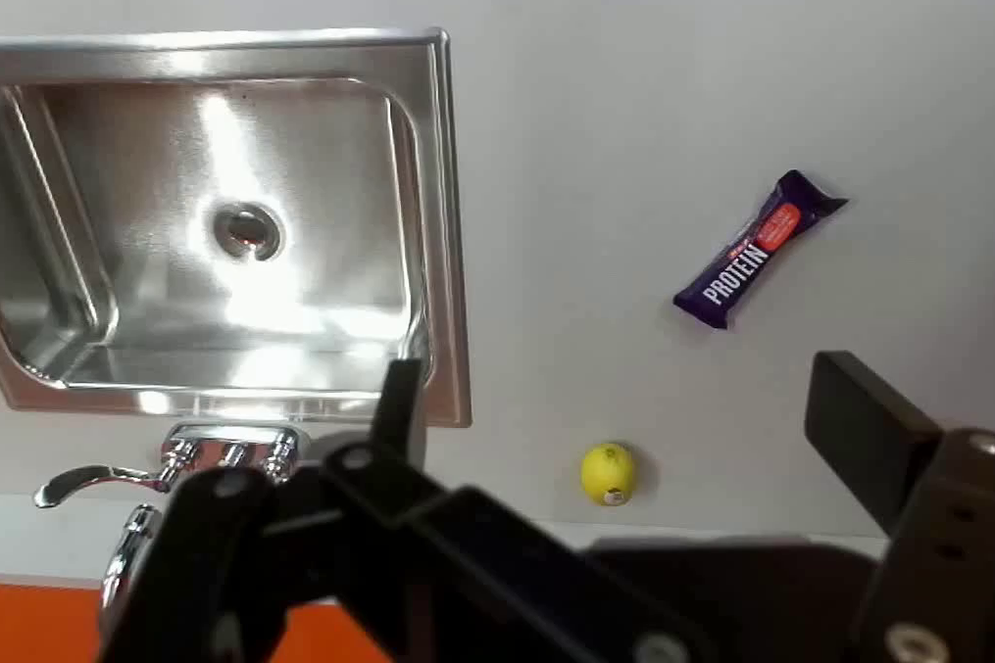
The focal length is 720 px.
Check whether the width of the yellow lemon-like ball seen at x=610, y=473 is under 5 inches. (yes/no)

yes

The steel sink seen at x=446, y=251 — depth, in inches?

~23.5 inches

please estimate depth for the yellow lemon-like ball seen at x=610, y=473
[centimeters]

~67.0 centimeters

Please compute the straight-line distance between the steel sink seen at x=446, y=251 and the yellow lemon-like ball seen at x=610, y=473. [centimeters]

~26.3 centimeters

